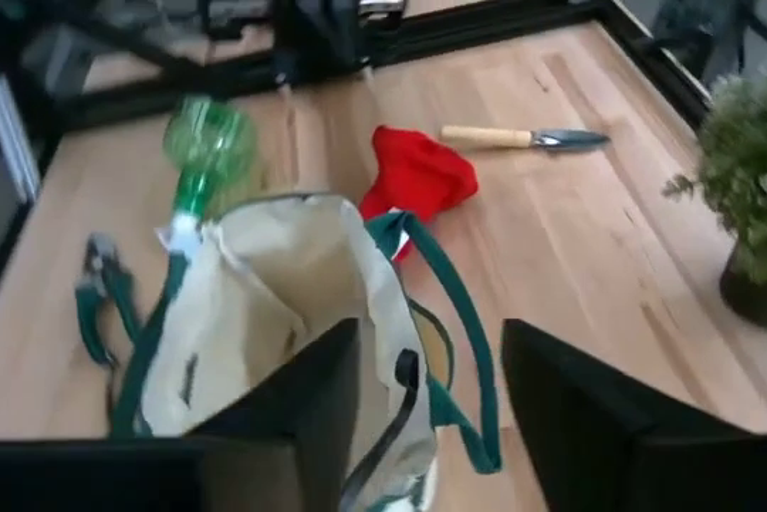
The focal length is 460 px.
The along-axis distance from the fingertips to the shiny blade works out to 40.1cm.
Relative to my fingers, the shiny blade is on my right.
